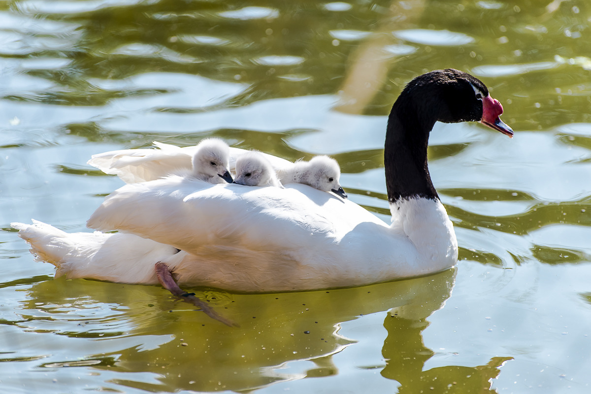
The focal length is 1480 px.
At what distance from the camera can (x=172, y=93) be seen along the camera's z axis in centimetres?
1593

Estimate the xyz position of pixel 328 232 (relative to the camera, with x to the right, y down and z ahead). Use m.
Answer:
(0.20, 0.21, 8.83)

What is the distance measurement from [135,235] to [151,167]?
0.49m

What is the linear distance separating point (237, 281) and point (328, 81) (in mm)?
7635

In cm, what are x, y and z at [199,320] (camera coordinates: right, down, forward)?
(-58, 74, 886)

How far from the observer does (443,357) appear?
805 cm

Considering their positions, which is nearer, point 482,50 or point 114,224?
point 114,224

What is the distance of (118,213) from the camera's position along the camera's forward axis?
8.66 meters

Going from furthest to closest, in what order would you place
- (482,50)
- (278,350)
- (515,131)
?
1. (482,50)
2. (515,131)
3. (278,350)

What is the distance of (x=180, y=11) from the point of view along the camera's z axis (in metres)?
20.5

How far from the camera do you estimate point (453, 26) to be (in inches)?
773

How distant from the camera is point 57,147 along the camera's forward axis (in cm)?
1334

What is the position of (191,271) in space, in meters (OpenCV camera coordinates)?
(-0.65, 0.47, 9.31)

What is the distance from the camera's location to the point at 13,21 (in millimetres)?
19625

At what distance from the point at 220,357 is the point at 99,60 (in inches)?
389

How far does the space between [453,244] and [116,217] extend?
8.26 feet

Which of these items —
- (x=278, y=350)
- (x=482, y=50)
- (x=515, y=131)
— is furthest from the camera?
(x=482, y=50)

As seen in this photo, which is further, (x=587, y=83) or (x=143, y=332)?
(x=587, y=83)

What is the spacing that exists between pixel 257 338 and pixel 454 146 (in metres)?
5.88

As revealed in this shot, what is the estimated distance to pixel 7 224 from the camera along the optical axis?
1087 cm

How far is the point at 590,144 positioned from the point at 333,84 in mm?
3692

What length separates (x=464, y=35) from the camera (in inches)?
752

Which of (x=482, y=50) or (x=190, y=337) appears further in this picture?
(x=482, y=50)
